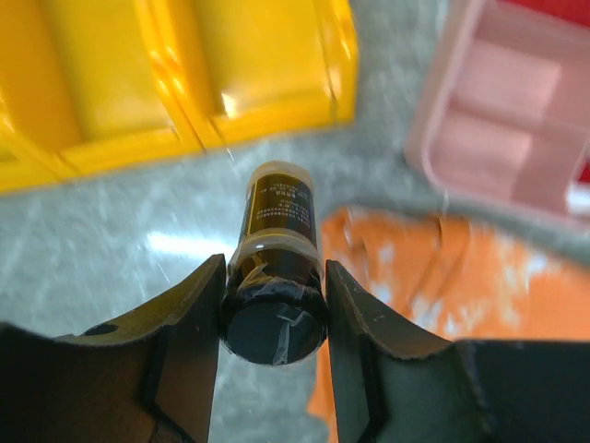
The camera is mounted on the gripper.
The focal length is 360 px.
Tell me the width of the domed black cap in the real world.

3.6 cm

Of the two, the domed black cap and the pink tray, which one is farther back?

The pink tray

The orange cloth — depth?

29.8 cm

